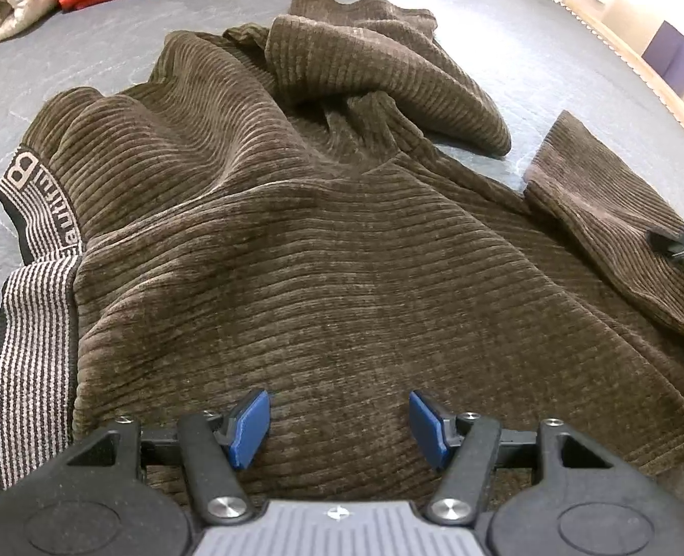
Where along the depth axis is the surface at (431, 422), counting from the camera, in inches? Say it as you would aloud. Answer: four inches
Please estimate how far the surface at (431, 422) lies from the surface at (151, 90). (Unit: inches) Say it as you would aloud. Answer: thirteen inches
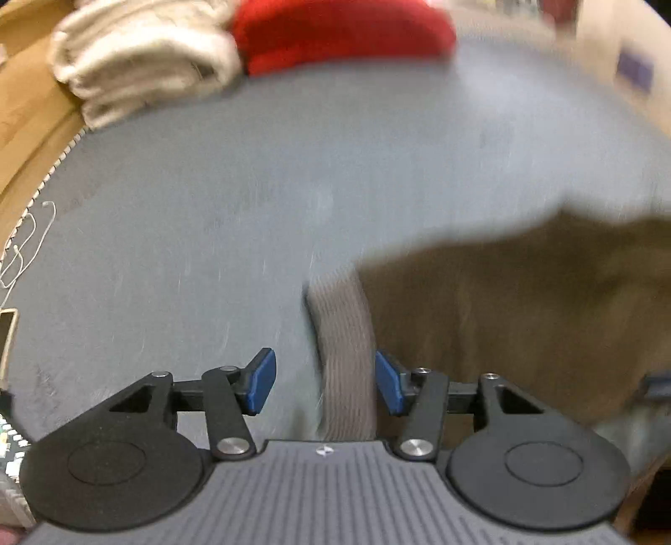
Where along the depth axis is the surface at (471, 91), counting from the camera, in inches? Say it as you would aloud. Answer: twenty-one inches
Please estimate how far the surface at (545, 188) lies from the surface at (386, 203). (Unit: inches) Say it as you would aloud. Answer: ten inches
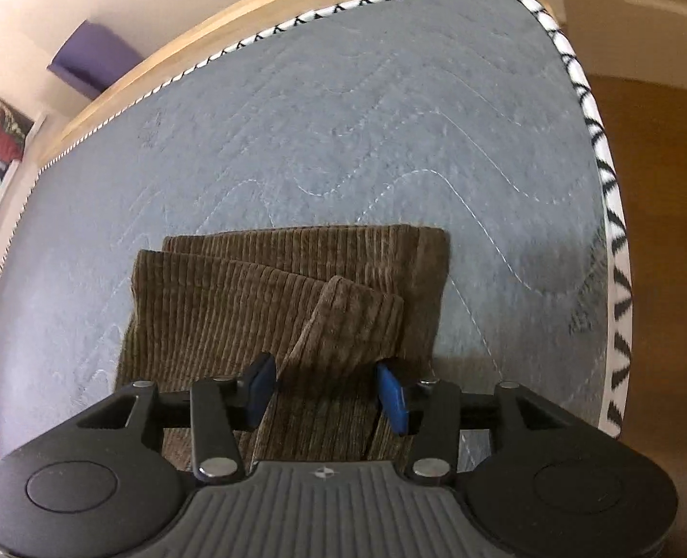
Where along the depth axis is the surface at (428, 307), counting from the camera, in inches? Say it as you would aloud. Answer: seven inches
Please estimate how far the surface at (170, 27) lies from the surface at (360, 431). (Unit: inches) Say it as you would aloud. Answer: forty-four inches
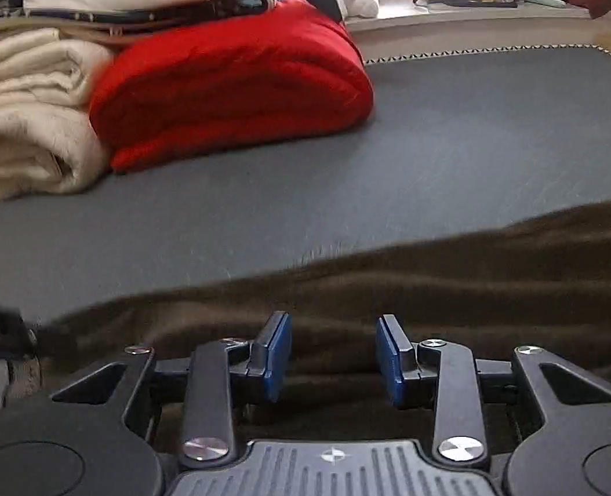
Where along the depth axis is the surface at (360, 314), counting from the camera, in inches? Say it as you would aloud. Answer: sixteen inches
Please estimate how far the surface at (234, 228) lies from the surface at (564, 62). (Unit: inches) Say it as you would aloud. Answer: forty-three inches
